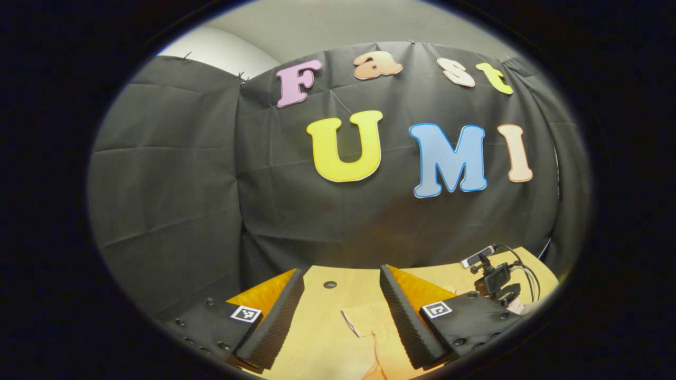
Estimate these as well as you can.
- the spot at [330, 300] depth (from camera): 535 mm
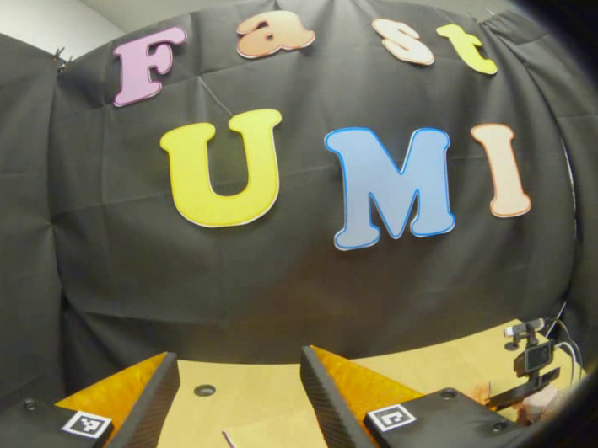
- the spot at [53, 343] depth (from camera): 564 mm
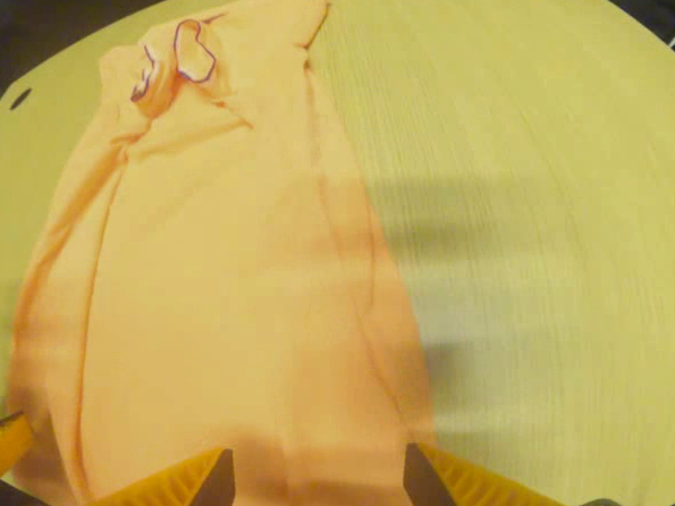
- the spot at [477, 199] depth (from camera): 183 mm
